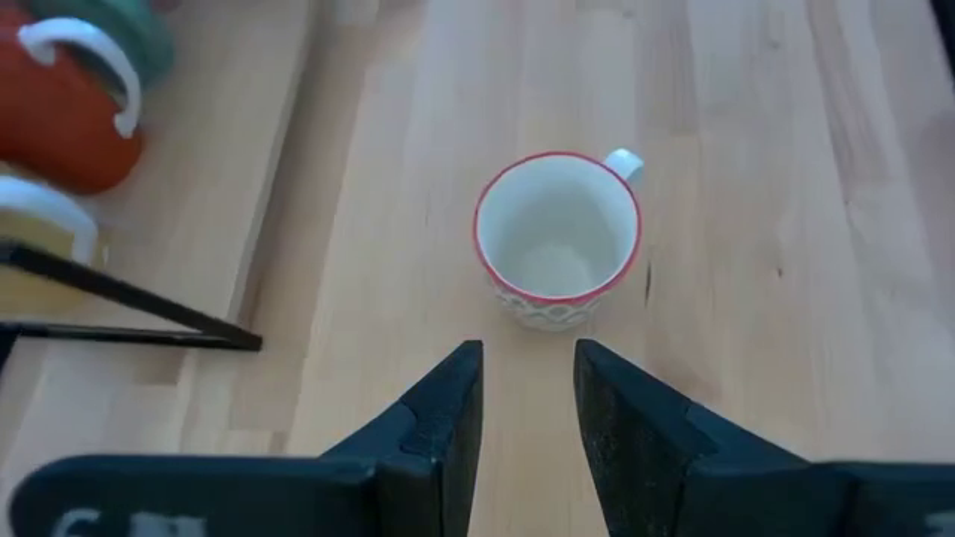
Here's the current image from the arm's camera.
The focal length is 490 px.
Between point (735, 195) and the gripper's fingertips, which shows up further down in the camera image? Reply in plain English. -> The gripper's fingertips are further down in the camera image.
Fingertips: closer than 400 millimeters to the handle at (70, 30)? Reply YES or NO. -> YES
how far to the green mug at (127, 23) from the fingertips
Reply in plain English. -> Around 391 millimeters to the green mug at (127, 23).
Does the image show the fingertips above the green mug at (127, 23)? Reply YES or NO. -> NO.
